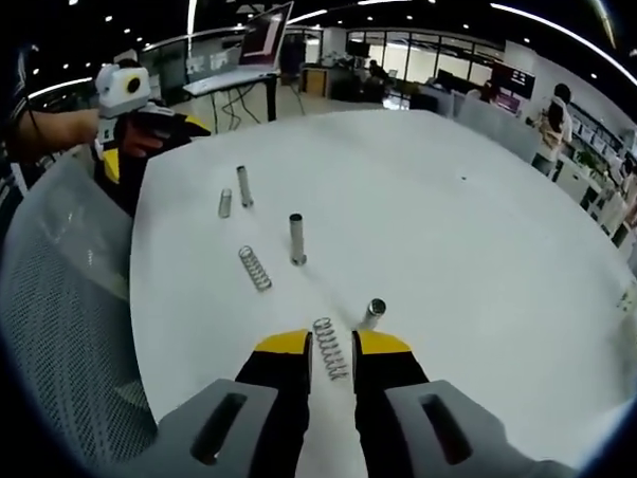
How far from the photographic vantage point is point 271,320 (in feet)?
0.598

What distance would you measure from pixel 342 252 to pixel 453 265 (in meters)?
0.134

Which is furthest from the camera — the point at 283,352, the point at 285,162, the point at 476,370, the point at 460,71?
the point at 460,71

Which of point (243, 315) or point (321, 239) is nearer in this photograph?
point (243, 315)

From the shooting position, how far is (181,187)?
0.335 meters

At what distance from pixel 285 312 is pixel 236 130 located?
1.814ft

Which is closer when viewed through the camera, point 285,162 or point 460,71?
point 285,162

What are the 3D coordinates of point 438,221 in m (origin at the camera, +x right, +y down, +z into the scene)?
(0.169, -0.024, 0.283)

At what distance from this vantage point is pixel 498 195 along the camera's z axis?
1.177 ft

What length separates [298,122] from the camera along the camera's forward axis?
0.587m

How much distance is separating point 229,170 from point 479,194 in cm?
48.2

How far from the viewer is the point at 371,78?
12.555 ft

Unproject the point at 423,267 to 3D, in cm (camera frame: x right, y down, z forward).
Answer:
(11.6, 3.1, 22.7)

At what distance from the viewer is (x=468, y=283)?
208 millimetres

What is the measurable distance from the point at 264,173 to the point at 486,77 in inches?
209.90

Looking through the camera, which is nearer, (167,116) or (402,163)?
(167,116)

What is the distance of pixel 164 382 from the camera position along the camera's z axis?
12.7cm

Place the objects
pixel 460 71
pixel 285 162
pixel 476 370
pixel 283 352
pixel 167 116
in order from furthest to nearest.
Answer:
pixel 460 71, pixel 285 162, pixel 167 116, pixel 476 370, pixel 283 352

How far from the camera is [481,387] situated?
0.413 ft

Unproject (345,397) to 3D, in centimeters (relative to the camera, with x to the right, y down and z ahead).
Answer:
(1.9, 11.9, 13.7)

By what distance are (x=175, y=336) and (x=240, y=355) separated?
6.8cm

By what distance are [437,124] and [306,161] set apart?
68.1 cm

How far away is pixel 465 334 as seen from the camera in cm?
16.7
